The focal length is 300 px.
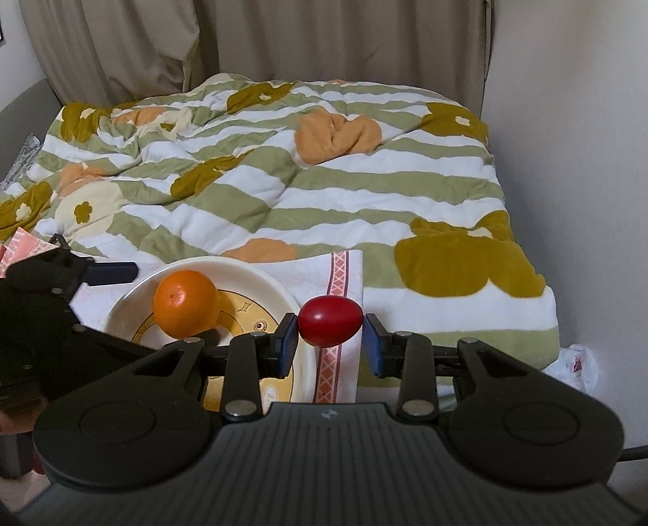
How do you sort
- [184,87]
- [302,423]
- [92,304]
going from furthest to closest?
[184,87] → [92,304] → [302,423]

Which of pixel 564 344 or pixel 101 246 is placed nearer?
pixel 564 344

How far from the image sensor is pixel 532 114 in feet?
2.068

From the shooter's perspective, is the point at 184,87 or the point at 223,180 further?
the point at 184,87

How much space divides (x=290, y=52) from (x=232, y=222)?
3.007 feet

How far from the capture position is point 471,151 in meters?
0.669

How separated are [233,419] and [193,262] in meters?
0.230

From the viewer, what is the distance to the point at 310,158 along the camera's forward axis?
69.5 centimetres

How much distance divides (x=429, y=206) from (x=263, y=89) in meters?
0.792

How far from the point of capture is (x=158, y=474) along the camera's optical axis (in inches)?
1.33

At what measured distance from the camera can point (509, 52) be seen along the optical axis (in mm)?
668

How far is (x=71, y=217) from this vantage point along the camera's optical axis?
62.2cm

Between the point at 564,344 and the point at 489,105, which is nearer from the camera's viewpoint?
the point at 564,344

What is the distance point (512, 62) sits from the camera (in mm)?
671

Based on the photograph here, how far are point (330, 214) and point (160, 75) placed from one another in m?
1.125

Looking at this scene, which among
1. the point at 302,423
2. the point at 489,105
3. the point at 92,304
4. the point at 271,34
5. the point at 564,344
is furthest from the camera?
the point at 271,34

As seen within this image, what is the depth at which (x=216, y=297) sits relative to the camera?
232mm

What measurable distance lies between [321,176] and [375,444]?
0.664 meters

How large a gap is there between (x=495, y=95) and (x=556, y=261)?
629 mm

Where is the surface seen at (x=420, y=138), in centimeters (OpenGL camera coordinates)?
(24.0, 28.8, -72.6)

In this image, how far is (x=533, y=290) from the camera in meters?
0.337

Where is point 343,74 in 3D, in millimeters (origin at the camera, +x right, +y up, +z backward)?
(66, 723, -1100)

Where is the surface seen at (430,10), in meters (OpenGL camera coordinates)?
(0.391, 0.910, -0.830)
